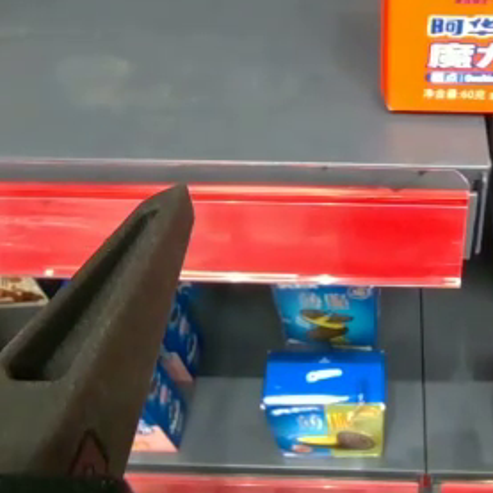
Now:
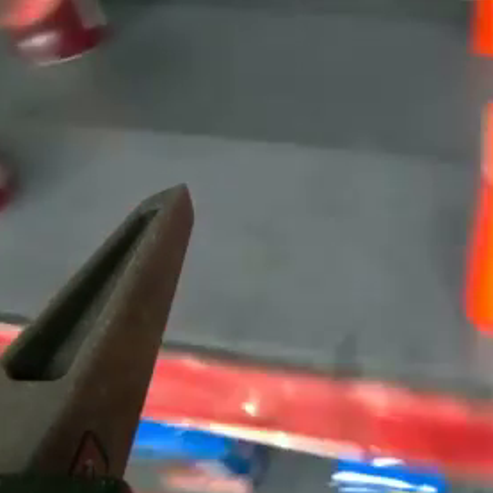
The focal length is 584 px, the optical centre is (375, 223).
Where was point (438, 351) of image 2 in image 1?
[347, 137]
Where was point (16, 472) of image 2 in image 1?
on the gripper
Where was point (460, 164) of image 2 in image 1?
out of view
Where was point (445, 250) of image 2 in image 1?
[347, 49]
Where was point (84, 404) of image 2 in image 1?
on the gripper
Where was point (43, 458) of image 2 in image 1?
on the gripper
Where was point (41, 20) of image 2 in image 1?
out of view
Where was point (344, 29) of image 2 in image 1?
out of view
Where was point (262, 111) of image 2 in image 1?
out of view
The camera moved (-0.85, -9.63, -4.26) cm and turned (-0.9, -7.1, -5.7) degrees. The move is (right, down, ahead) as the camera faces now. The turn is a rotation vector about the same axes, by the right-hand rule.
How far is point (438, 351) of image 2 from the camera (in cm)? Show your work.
Same point in image 1: (347, 137)
Lens distortion: small
With the camera's turn undone = (347, 137) rotated by (0.9, 7.1, 5.7) degrees = (429, 129)
Parallax in y = 129 - 351 = -222 px
Pixels from centre = 129 - 223 = -94 px
Depth = (focal length * move down - pixels from centre * move ahead) / parallax = (584 * (-9.63) - (-94) * (-4.26)) / (-222) = (-5623.92 - 400.44) / (-222) = -6024.36 / (-222) = 27.1 cm
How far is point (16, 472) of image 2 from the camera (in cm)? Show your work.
Same point in image 1: it moves with the camera, so can't triangulate
Estimated depth: about 6.4 cm
